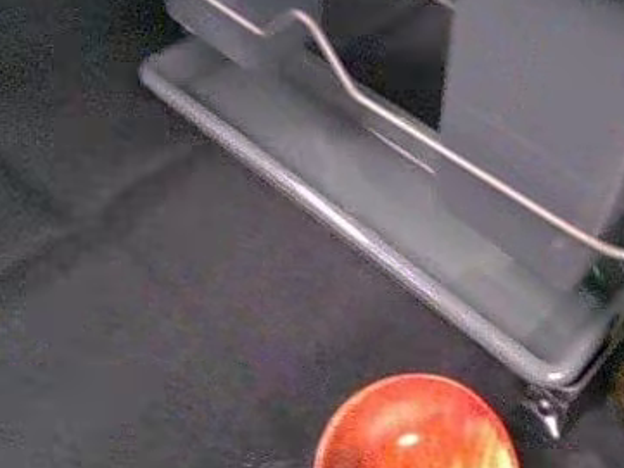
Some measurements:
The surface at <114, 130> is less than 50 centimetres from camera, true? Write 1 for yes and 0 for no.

1

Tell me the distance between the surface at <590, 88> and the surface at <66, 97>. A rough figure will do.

26 centimetres

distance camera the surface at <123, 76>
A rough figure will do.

It's roughly 34 centimetres from the lens.

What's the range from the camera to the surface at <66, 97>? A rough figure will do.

I'd say 33 centimetres.

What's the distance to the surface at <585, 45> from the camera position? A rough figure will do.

About 15 centimetres.

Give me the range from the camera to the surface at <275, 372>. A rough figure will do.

25 centimetres, roughly.

